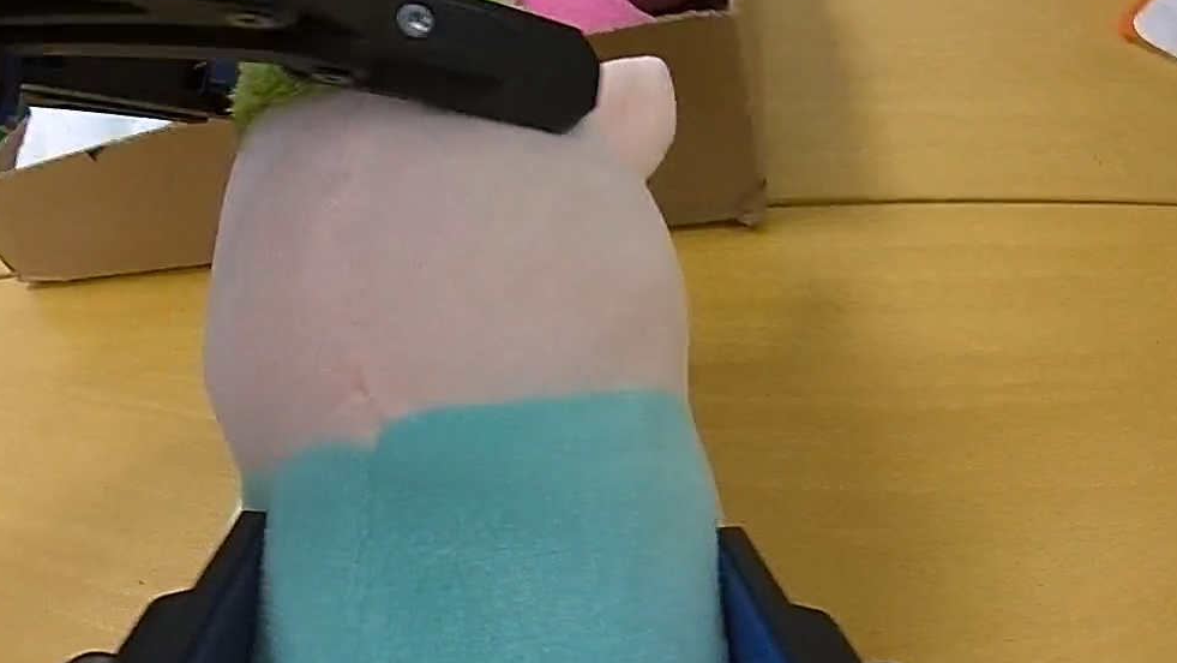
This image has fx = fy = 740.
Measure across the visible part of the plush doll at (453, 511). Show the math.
Real size ≈ 7.3 cm
Edge pixels: (267, 518), (715, 503)
Apparent size = sqrt((715 - 267)^2 + (518 - 503)^2) = 448 px
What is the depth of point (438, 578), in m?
0.101
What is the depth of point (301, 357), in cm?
11.8
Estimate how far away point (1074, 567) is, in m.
0.146
